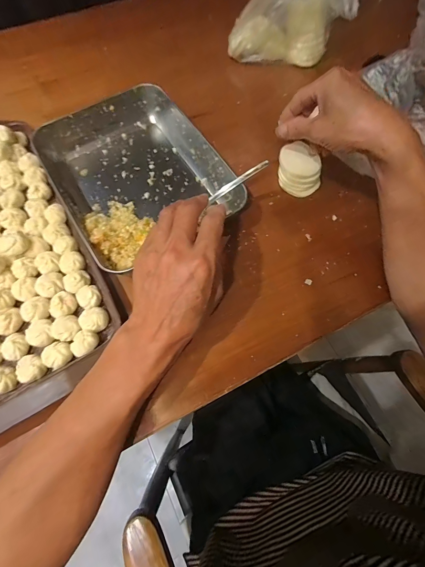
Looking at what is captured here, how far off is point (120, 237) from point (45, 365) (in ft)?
0.526

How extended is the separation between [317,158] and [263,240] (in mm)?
146

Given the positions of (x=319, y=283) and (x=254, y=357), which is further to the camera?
(x=319, y=283)

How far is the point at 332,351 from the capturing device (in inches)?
43.95

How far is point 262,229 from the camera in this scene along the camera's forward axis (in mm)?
360

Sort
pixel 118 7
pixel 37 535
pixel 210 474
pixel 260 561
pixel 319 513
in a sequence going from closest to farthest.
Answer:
pixel 37 535 → pixel 260 561 → pixel 319 513 → pixel 210 474 → pixel 118 7

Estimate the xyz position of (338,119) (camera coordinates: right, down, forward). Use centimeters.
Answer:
(13.4, -17.4, 28.5)

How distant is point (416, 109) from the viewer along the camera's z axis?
0.416 m

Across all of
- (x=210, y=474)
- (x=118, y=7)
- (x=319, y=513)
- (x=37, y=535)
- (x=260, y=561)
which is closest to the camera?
(x=37, y=535)

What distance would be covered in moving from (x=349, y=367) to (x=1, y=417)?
65.7 cm

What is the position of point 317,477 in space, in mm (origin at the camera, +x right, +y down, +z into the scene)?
(149, 275, 381)

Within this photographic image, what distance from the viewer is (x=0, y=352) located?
0.919 feet

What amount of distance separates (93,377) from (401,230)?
1.145 feet

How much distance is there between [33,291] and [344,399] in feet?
2.118

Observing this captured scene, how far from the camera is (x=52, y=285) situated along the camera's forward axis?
0.999 feet

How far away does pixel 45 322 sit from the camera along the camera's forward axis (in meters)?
0.292

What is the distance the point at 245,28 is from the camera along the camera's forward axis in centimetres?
44.0

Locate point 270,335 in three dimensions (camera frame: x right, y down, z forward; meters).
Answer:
(0.067, 0.060, 0.313)

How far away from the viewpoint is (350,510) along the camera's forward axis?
0.308 meters

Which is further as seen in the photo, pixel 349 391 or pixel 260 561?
pixel 349 391

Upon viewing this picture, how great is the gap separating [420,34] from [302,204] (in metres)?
0.397

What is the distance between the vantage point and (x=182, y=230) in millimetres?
236

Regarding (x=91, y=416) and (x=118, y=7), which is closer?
(x=91, y=416)
